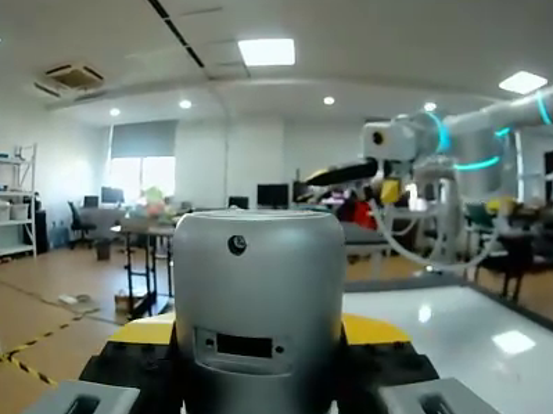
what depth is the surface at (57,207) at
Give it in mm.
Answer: ~4119 mm.
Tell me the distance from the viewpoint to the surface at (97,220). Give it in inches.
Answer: ~181.8 in.
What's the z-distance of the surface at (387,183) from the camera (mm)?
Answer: ~406 mm.
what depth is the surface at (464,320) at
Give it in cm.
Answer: ~41.9 cm.
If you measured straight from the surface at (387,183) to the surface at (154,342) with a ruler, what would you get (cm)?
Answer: ~39.0 cm.
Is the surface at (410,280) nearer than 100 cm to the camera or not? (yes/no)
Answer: Yes.
